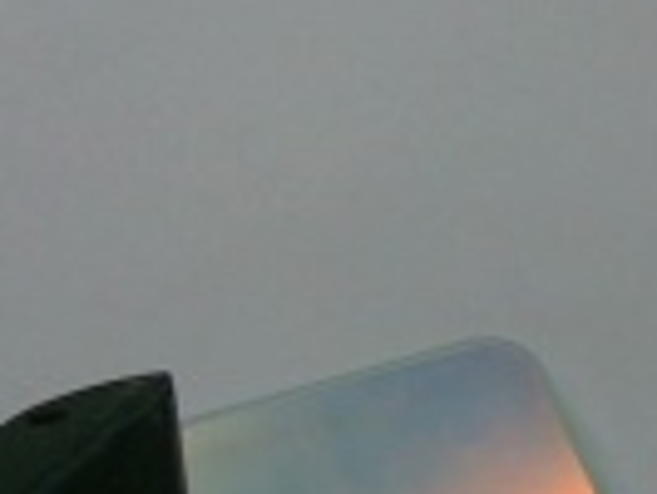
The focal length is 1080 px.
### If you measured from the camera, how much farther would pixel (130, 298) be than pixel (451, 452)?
Roughly 1.8 inches farther from the camera.

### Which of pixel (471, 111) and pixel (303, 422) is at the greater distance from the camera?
Pixel (471, 111) is further away.

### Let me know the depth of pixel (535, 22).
Looks like 12.5 inches.

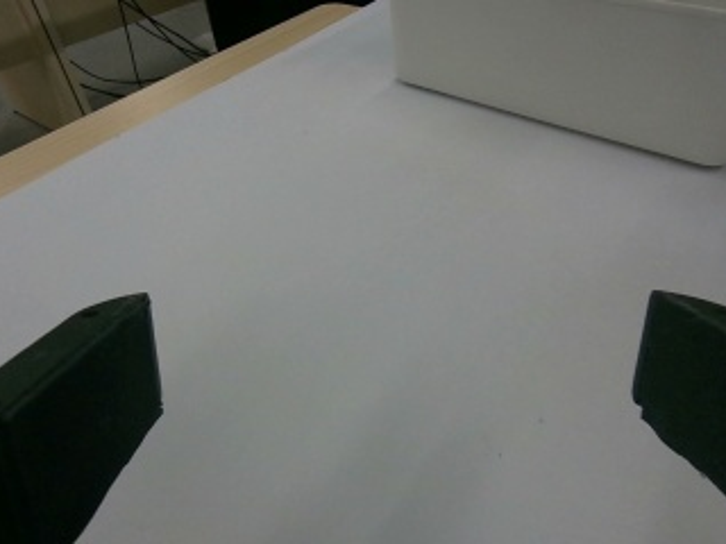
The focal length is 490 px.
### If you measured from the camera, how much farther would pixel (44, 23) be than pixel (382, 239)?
Roughly 43.1 inches farther from the camera.

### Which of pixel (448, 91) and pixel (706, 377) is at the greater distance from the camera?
Pixel (448, 91) is further away.

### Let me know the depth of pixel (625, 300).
Looks like 10.0 inches.

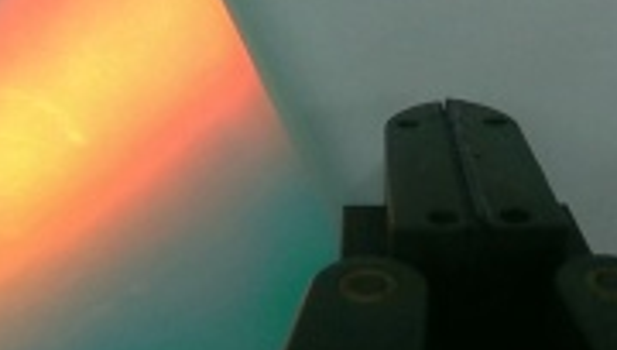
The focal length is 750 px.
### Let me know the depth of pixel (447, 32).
Looks like 4.4 inches.

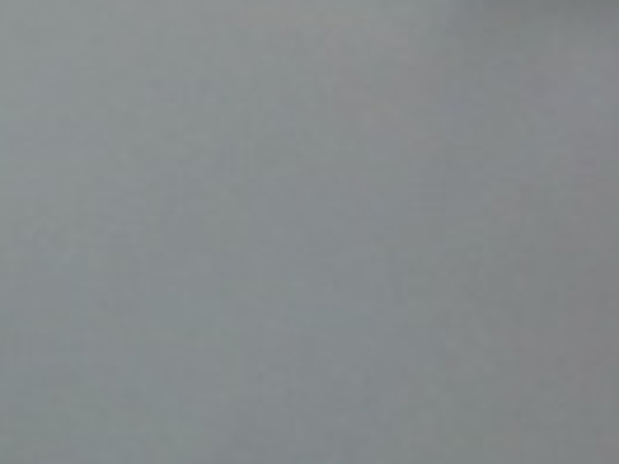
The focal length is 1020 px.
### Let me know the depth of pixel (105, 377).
Looks like 9.0 inches.

